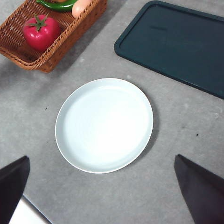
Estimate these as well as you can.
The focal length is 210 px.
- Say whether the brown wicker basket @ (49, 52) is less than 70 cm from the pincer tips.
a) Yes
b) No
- a
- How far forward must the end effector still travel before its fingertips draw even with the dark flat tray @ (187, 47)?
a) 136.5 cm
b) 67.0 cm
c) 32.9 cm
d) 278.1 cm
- c
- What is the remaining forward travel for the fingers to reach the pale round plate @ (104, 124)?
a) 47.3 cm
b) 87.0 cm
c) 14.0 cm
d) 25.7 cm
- d
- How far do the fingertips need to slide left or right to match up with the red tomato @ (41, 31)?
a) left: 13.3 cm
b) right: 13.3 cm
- a
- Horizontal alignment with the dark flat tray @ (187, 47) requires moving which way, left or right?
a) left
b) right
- b
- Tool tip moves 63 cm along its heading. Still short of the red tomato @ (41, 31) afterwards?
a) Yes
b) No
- b
